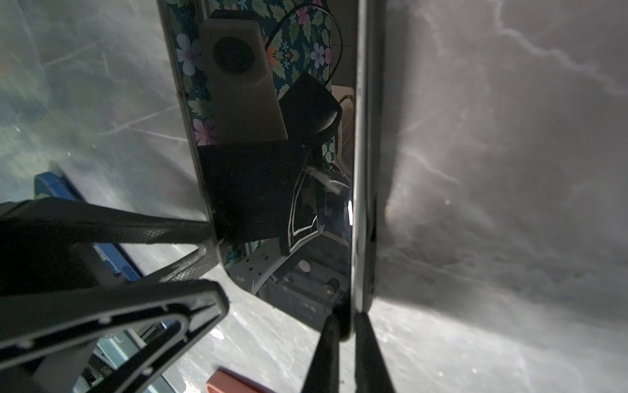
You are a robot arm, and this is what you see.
(1) between point column 85, row 48 and point column 624, row 385 which is further from camera
Solution: point column 85, row 48
(2) Tell me if point column 509, row 351 is farther away than point column 186, row 260. Write 1 for yes and 0 for no.
Solution: 0
(3) How far is point column 50, row 23 from me, looking through this camera? Report lengths in cm. Round it. Don't use digits.
Solution: thirteen centimetres
(4) Say the depth of point column 446, row 196. Report lengths in cm. Round it. Don't use digits.
Solution: six centimetres
(5) From where this photo was taken, how far away is point column 453, row 184? Report lengths in cm. Round it. Don't use digits.
Solution: six centimetres
